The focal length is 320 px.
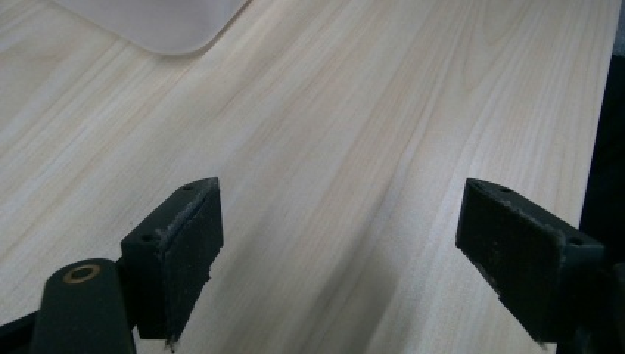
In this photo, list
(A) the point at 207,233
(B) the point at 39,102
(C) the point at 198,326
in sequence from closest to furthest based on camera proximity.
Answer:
1. (A) the point at 207,233
2. (C) the point at 198,326
3. (B) the point at 39,102

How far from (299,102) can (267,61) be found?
28 millimetres

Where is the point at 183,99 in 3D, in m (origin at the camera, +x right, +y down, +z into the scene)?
(-0.058, -0.035, 0.143)

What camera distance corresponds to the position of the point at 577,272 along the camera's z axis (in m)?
0.06

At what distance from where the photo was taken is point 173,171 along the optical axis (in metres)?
0.13

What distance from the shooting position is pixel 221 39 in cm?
15.7

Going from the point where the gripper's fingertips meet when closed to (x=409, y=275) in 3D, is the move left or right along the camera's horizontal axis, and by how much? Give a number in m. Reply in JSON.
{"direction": "right", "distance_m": 0.029}

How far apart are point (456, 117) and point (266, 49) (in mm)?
100

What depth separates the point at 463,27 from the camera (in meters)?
0.18

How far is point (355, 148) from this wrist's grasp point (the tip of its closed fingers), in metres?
0.04

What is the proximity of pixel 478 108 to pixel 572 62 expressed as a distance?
0.244ft

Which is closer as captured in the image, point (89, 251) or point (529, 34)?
point (89, 251)

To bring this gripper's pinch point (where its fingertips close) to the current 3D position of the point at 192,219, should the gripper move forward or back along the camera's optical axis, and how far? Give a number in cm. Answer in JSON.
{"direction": "back", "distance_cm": 3.9}

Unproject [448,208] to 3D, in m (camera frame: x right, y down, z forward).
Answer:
(0.059, 0.014, 0.139)

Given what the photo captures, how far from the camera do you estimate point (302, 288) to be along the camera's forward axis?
0.12 m

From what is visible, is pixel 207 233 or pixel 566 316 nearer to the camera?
pixel 566 316

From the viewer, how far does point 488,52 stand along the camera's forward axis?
17.6 centimetres

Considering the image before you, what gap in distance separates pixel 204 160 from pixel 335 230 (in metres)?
0.06

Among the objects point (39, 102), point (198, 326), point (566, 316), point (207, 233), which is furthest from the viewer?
point (39, 102)

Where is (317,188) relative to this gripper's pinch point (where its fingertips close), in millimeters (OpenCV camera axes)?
(-7, -3, 22)

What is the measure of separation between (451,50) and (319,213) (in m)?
0.12

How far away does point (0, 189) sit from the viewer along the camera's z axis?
0.12m

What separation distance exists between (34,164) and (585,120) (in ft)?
0.84

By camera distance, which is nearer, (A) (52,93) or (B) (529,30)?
(A) (52,93)

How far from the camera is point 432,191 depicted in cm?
14.1

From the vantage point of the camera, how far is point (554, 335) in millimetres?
64

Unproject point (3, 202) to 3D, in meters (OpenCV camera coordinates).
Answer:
(-0.115, 0.009, 0.118)
